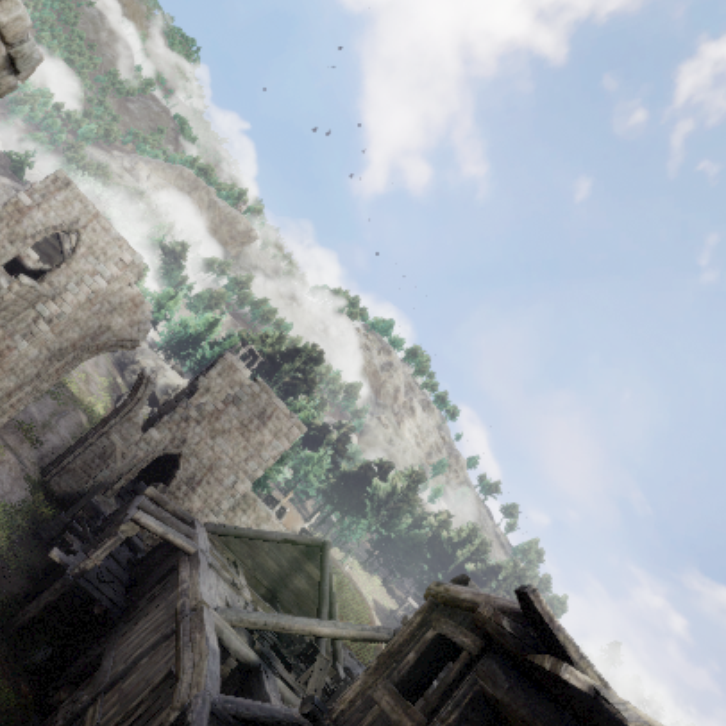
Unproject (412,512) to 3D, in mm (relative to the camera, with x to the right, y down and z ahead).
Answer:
(5606, 16390, 66363)

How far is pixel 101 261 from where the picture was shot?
97.1ft

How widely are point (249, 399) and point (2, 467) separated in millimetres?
11740

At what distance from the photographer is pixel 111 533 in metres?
21.8

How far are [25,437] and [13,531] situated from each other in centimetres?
867

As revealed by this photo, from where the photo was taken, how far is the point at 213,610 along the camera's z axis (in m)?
16.1

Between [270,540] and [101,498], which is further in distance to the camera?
[101,498]

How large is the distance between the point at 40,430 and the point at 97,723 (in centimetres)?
2326

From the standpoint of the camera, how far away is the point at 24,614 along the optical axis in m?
19.1

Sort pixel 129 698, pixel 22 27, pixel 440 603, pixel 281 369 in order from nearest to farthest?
pixel 22 27 → pixel 440 603 → pixel 129 698 → pixel 281 369

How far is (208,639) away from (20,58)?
12.2 metres

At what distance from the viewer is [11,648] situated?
1877 cm

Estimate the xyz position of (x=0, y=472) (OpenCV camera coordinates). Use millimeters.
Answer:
(-15776, 4614, 26176)

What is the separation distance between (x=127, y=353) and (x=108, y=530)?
58.1 meters

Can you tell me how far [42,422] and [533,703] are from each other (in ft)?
113

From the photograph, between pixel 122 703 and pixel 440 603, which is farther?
pixel 122 703

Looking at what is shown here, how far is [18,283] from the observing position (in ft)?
79.4

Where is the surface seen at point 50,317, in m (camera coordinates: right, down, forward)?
(-15.47, -2.43, 28.87)

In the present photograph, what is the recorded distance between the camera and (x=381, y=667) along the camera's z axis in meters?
9.54

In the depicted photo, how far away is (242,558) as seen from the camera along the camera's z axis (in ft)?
83.9

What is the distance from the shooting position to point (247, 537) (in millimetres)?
25410

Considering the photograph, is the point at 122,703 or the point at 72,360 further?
the point at 72,360

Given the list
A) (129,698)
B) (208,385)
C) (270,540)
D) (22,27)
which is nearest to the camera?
(22,27)
